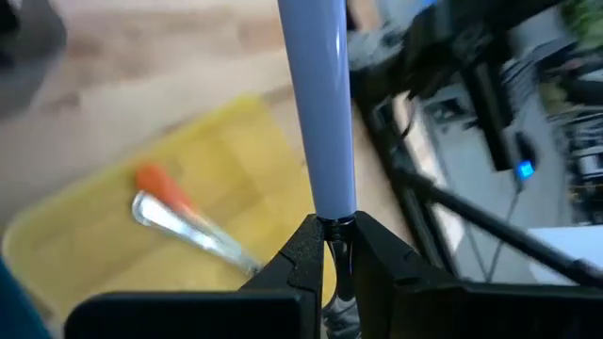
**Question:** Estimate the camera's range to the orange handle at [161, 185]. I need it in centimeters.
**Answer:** About 24.6 cm.

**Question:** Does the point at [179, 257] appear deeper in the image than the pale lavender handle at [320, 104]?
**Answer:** Yes.

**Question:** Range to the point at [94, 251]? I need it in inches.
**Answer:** About 8.3 in.

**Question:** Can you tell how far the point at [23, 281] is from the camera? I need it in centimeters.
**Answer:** About 18.5 cm.

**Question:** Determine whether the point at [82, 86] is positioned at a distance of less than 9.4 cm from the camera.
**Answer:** No.

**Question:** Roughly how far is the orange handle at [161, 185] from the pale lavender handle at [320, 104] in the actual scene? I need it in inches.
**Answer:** About 8.2 in.

